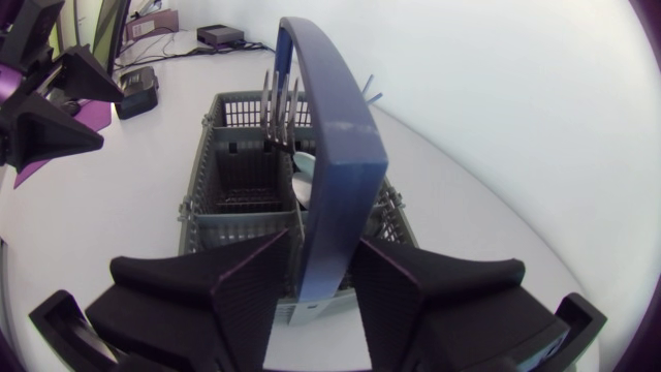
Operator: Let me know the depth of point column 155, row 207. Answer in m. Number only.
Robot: 0.251
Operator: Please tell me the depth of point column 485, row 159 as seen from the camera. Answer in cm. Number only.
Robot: 39.7
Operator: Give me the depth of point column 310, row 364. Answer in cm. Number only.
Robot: 16.6
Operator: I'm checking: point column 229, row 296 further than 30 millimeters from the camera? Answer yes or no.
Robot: Yes
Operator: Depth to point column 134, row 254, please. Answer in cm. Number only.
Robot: 19.9
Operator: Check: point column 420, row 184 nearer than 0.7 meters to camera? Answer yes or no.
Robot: Yes
